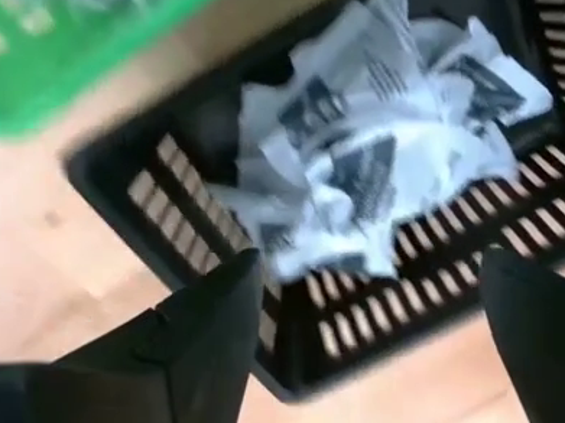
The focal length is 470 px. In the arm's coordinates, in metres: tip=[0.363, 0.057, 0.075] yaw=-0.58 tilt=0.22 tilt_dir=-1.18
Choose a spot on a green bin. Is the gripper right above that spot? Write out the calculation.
Green bin: pixel (49, 25)
Spot straight below the gripper: (335, 185)
Error right in the picture ≈ -0.076 m
Error up in the picture ≈ 0.048 m
Picture right, in the arm's axes = (cos(yaw), sin(yaw)) = (cos(-0.58), sin(-0.58)) = (0.836, -0.548)
Picture up, in the arm's axes = (-sin(yaw), cos(yaw)) = (0.548, 0.836)
Move = error right × picture right + error up × picture up = -0.076 × (0.836, -0.548) + 0.048 × (0.548, 0.836) = (-0.037, 0.082) m
Target = tip + move = (0.363, 0.057) + (-0.037, 0.082) = (0.326, 0.139) m
Length of the move = √((-0.037)² + 0.082²) = 0.090 m
Lined up (within 0.02 m)? 0.090 ≥ 0.02, so no
